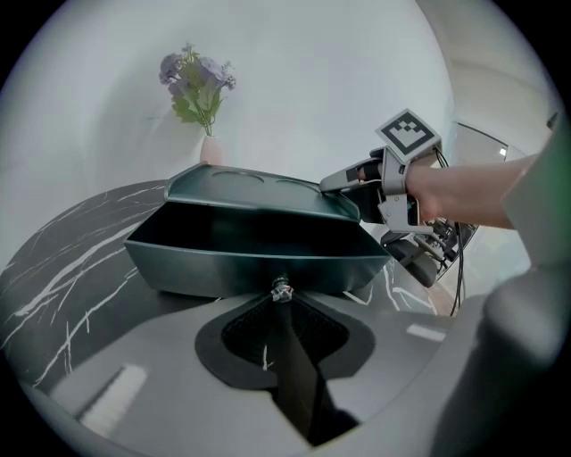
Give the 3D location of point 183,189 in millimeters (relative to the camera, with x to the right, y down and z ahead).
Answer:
(-112, -42, 127)

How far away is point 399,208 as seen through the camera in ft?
0.46

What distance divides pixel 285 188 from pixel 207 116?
0.797 feet

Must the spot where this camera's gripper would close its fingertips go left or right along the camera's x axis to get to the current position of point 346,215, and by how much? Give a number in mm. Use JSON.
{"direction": "right", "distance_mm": 81}

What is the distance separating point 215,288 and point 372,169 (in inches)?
9.49

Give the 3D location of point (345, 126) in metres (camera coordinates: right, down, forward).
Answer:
(0.244, -0.400, 0.431)

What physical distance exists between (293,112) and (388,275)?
0.50 metres

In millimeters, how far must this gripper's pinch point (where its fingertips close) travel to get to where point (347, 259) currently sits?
59

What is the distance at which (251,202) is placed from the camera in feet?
0.47

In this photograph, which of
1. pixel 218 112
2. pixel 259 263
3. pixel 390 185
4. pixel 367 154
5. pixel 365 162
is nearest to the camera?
pixel 259 263

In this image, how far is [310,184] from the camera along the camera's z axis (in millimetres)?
271

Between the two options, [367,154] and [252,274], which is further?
[367,154]

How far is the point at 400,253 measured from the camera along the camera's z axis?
33.34 inches

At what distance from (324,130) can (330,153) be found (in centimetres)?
9.2

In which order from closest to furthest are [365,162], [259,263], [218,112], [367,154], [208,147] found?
[259,263]
[365,162]
[208,147]
[218,112]
[367,154]

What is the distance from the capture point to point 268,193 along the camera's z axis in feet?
0.57

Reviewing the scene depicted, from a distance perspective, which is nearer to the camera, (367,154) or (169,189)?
(169,189)

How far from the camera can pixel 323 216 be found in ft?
0.54

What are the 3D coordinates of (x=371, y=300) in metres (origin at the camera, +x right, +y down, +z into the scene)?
(0.119, 0.100, 0.151)

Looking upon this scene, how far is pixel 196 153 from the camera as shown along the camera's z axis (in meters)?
0.32

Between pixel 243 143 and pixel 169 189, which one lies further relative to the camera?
pixel 243 143

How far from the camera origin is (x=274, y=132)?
0.37 m

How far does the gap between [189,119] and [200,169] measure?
0.483 feet

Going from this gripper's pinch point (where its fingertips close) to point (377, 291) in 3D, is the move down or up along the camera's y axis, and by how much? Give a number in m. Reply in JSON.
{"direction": "down", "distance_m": 0.041}

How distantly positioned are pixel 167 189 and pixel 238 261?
0.10 meters

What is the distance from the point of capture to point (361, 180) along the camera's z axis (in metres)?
0.17

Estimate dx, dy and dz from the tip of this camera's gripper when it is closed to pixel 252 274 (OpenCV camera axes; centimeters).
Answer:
(-3.5, -1.3, 0.1)
